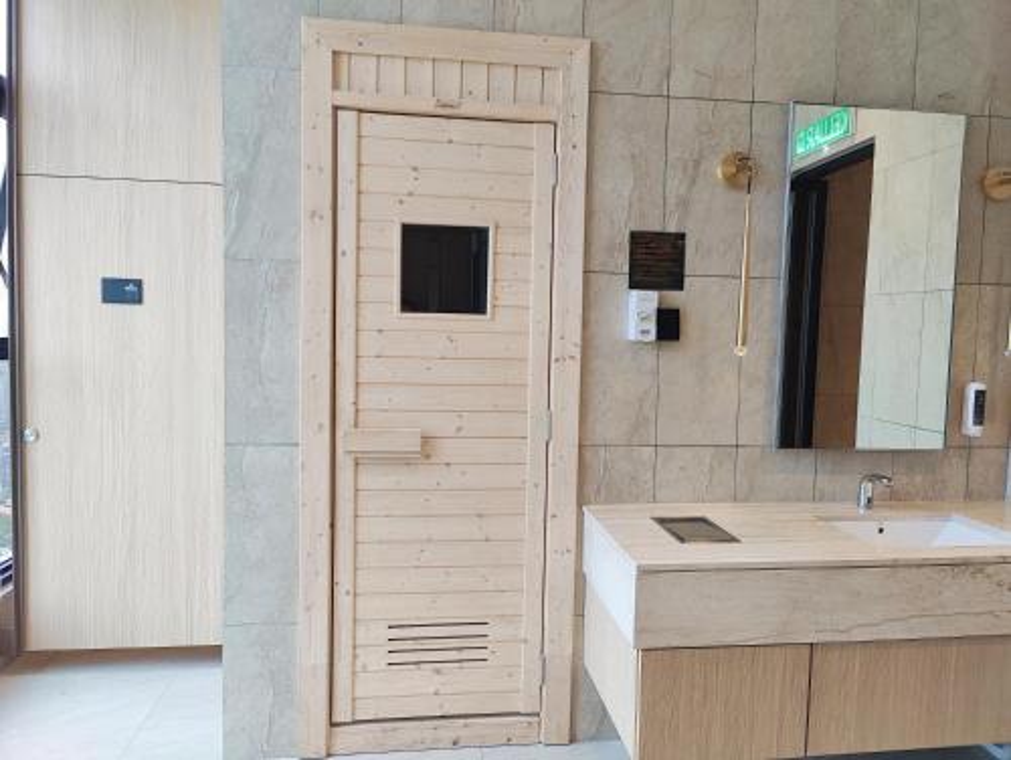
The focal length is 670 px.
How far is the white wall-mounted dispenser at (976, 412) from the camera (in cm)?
243.2
